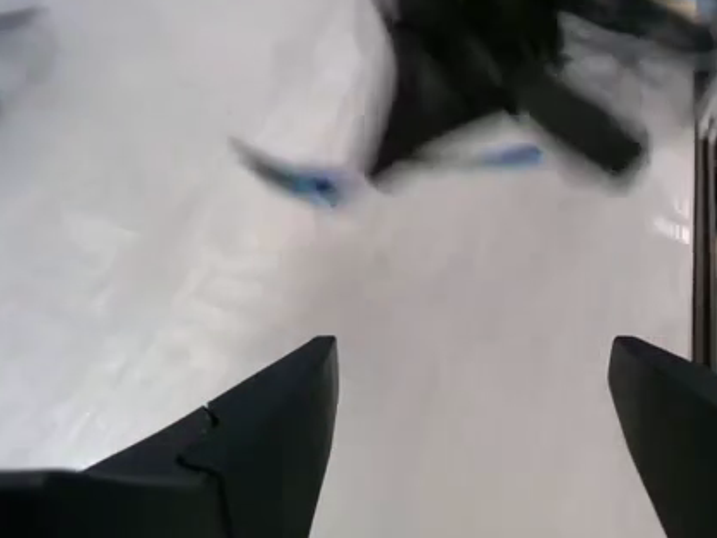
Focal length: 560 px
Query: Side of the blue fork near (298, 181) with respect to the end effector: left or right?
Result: Easy: left.
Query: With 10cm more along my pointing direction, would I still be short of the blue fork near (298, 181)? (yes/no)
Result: Yes
